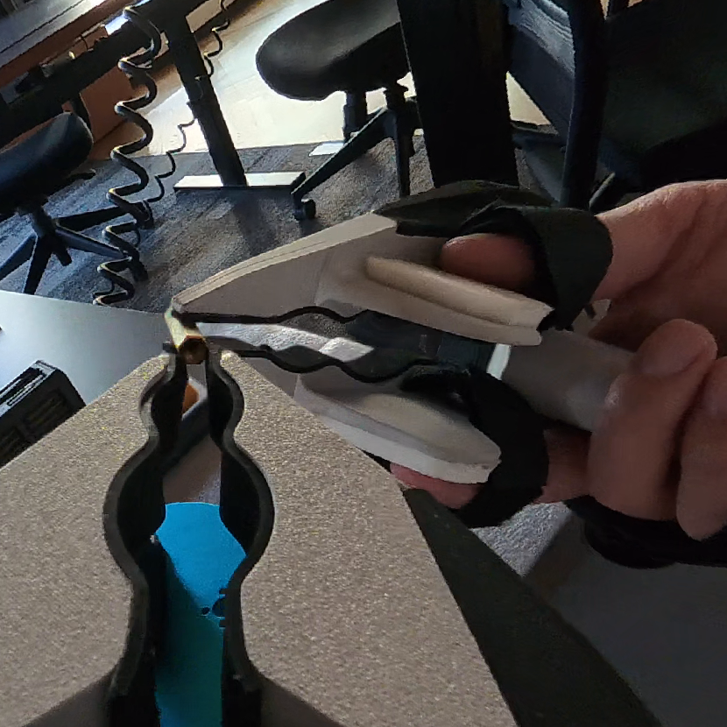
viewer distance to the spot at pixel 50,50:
1422 mm
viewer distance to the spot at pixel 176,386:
118 mm
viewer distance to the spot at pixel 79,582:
74 mm
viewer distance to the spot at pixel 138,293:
2078 mm
